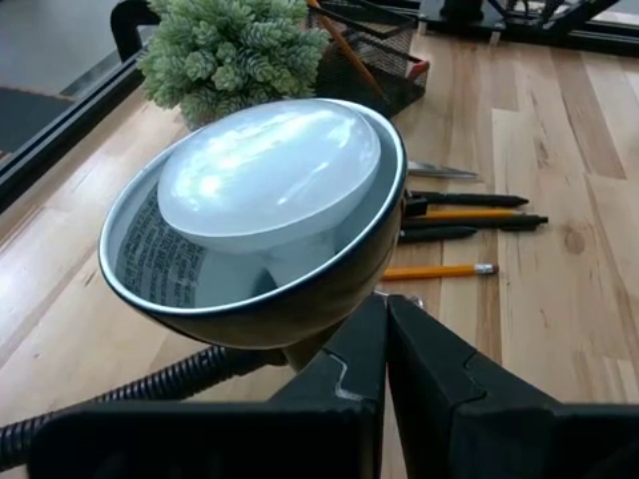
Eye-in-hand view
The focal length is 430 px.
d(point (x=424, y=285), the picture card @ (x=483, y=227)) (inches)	Not in this picture.
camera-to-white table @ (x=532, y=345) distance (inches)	No white table in view.
